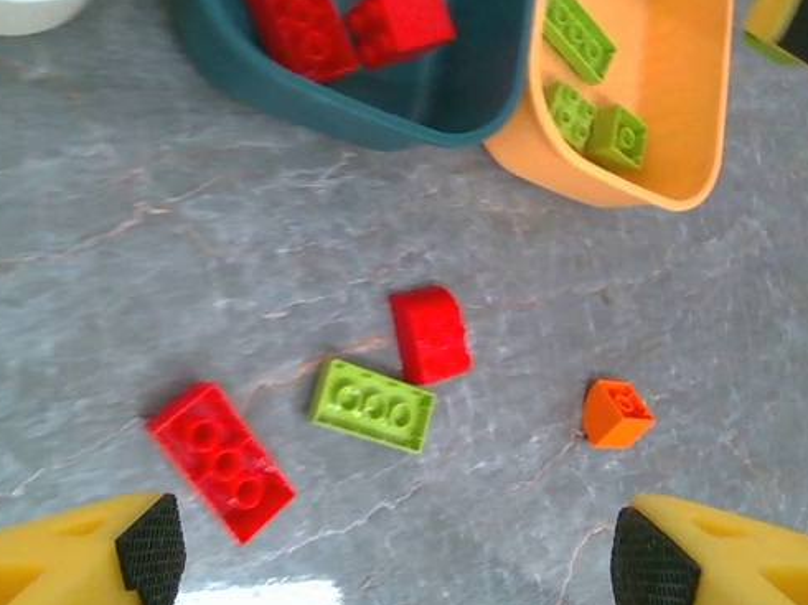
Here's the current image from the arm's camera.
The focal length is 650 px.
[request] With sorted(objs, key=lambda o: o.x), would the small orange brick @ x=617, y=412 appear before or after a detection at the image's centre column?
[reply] after
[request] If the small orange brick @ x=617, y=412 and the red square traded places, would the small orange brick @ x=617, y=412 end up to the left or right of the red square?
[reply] left
